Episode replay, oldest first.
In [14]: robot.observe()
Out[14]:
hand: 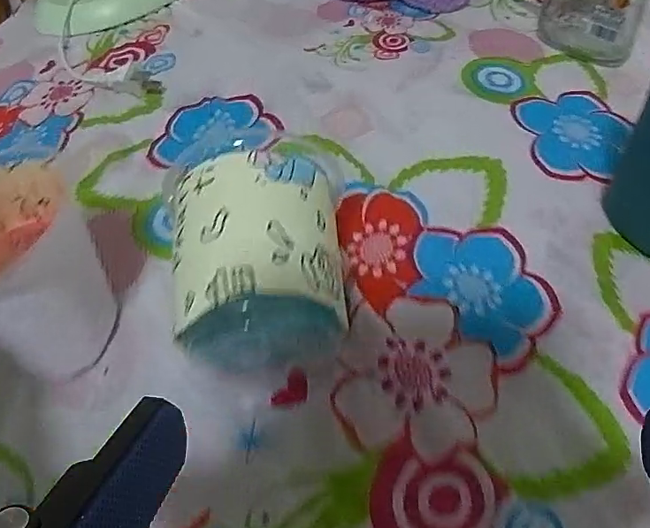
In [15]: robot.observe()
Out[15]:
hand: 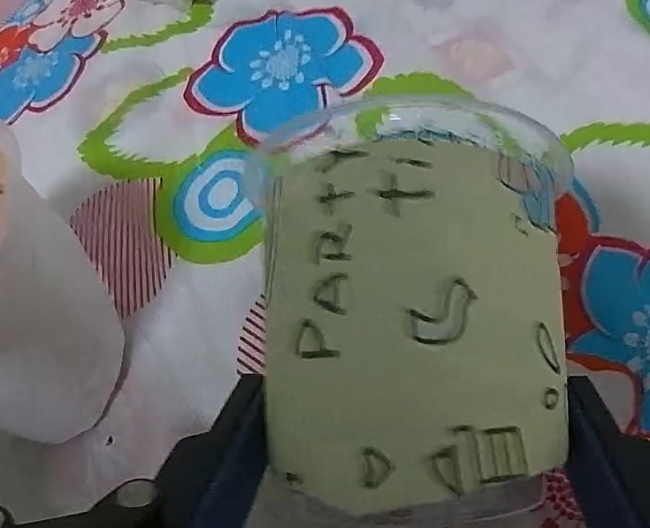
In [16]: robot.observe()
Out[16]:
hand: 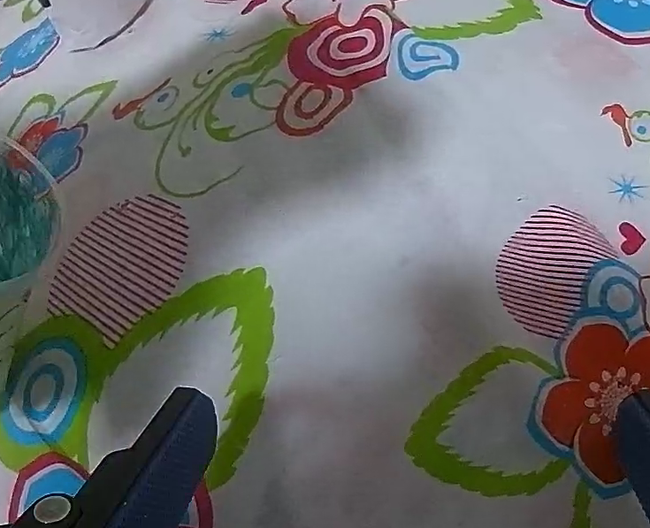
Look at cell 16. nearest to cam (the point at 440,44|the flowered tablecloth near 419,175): flowered tablecloth near 419,175
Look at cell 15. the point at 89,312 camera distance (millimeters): 140
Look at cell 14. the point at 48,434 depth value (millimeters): 204
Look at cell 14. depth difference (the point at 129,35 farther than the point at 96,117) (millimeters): 70
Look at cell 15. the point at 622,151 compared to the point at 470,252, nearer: point at 470,252
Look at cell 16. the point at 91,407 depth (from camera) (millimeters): 151
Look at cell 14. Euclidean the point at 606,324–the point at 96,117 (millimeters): 325
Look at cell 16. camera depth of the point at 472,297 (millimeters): 135
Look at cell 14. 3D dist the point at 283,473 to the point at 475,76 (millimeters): 275
